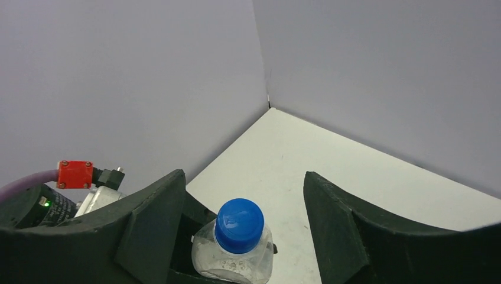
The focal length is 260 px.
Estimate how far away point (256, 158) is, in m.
0.880
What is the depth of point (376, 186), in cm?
73.1
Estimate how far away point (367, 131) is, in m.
0.803
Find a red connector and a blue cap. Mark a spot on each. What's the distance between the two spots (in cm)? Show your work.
Red connector: pixel (75, 170), depth ≈ 16.3 cm
Blue cap: pixel (240, 219), depth ≈ 15.8 cm
Difference in the image plane ≈ 11.0 cm
Depth difference = 16.3 − 15.8 = 0.5 cm
Straight-line distance = √(difference in the image plane² + depth difference²) = √(11.0² + 0.5²) = 11.0 cm
